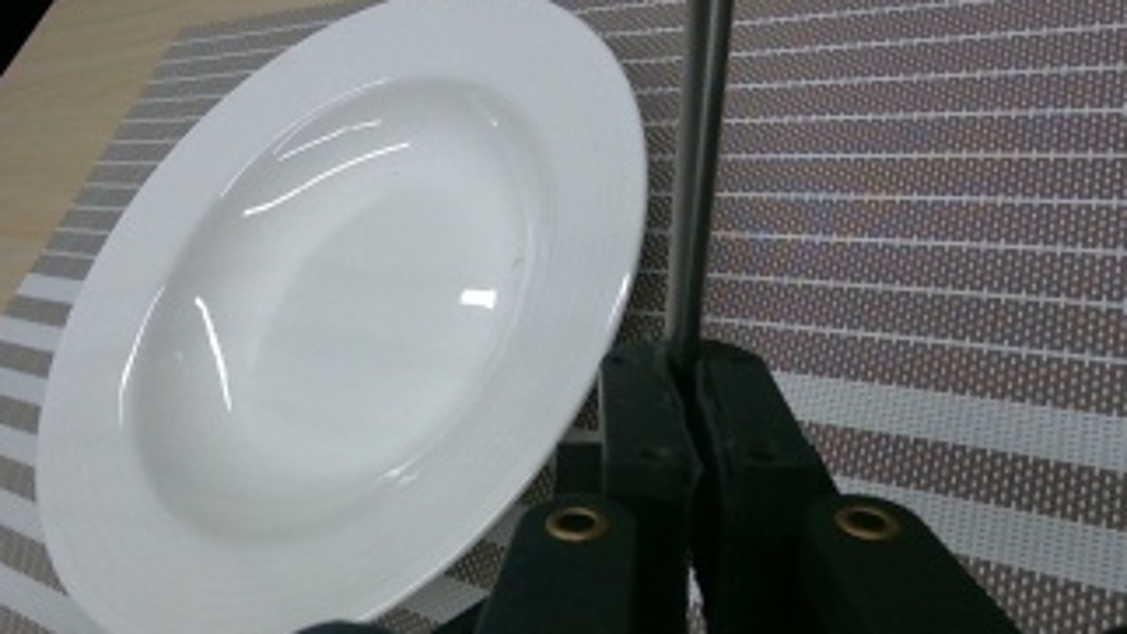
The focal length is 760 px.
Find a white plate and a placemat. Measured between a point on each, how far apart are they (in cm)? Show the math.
White plate: at (348, 309), depth ~ 24.4 cm
Placemat: at (981, 243), depth ~ 17.6 cm
Offset across the image ~ 17.0 cm
Depth offset = 24.4 - 17.6 = 6.8 cm
Total distance = sqrt(offset across the image**2 + depth offset**2) = sqrt(17.0**2 + 6.8**2) = 18.3 cm
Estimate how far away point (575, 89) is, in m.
0.205
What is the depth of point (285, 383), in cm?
24.2
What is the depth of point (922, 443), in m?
0.163
